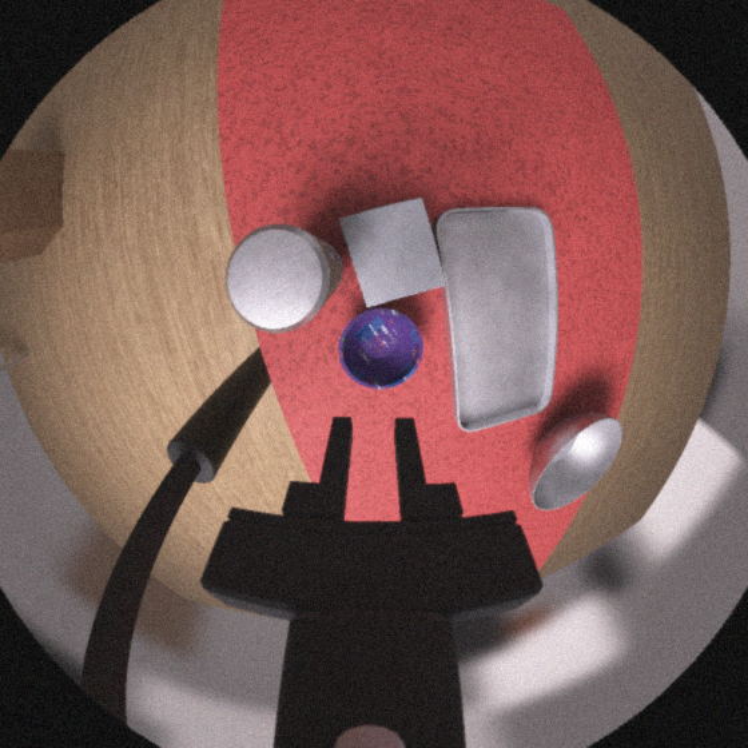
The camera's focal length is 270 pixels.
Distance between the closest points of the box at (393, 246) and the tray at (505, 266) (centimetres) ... 0.7
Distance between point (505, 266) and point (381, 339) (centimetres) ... 16.0
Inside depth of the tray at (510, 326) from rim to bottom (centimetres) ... 1.5
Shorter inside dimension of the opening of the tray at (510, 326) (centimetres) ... 13.6
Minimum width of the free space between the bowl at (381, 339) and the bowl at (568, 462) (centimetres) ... 21.7
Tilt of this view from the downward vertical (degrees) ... 24
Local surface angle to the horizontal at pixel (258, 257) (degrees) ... 0
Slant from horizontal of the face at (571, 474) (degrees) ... 54
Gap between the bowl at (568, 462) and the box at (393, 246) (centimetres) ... 24.8
